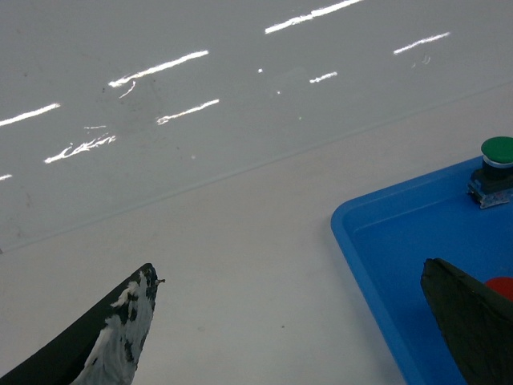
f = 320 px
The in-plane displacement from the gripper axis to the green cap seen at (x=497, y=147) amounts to 22 cm to the right and 5 cm down.
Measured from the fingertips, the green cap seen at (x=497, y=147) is 32 cm away.
